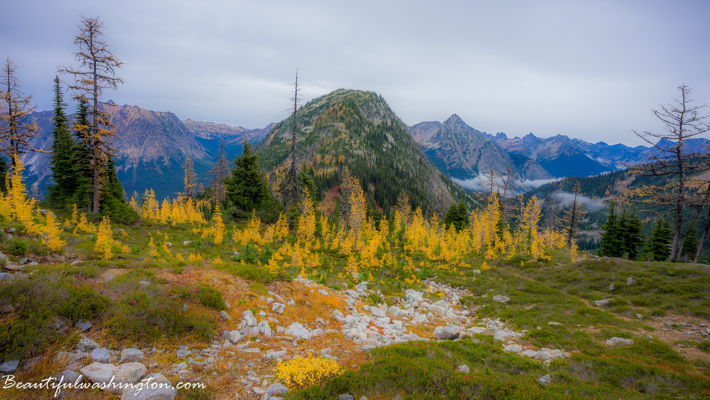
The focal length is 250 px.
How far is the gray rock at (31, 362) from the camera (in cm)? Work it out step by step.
Endpoints: (22, 364), (43, 358)
Real size ≈ 37.5 cm
Size in pixels = √((43 − 22)² + (364 − 358)²) = 22 px
Distance = focal length × real size ÷ size in pixels = 250 × 37.5 ÷ 22 = 426.1 cm
